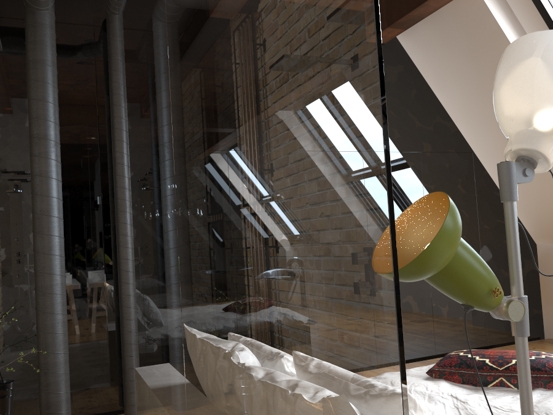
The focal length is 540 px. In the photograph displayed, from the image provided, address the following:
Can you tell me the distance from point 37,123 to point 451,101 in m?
3.77

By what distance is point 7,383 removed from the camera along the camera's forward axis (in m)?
3.85

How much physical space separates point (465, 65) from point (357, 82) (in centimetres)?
456

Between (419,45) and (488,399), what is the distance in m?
3.61

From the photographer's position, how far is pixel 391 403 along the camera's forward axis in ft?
2.56

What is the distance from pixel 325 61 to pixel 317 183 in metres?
0.21

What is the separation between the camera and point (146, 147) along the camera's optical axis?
2.65 meters

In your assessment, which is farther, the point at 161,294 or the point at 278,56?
the point at 161,294

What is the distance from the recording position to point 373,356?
0.82 meters

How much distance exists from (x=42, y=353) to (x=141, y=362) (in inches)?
42.2

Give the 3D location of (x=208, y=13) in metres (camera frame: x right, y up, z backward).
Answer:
(-0.20, 0.56, -1.58)

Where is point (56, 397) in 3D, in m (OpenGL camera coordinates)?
(-1.50, -1.29, -3.72)

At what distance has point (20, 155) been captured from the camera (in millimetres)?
4002

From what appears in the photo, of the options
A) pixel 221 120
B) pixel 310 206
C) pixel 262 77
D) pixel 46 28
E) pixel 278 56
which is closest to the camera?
pixel 310 206

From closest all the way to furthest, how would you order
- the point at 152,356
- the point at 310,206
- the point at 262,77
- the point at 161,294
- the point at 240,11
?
the point at 310,206
the point at 262,77
the point at 240,11
the point at 161,294
the point at 152,356

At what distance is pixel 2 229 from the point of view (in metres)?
3.92

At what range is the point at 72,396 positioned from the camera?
13.1ft

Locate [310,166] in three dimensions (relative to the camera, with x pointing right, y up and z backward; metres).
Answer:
(0.06, 0.08, -1.00)

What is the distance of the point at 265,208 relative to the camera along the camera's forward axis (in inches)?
47.9

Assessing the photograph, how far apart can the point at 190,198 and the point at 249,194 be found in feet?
1.95

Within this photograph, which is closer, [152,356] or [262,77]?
[262,77]

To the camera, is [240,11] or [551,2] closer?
[240,11]

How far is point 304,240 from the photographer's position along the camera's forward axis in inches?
40.7
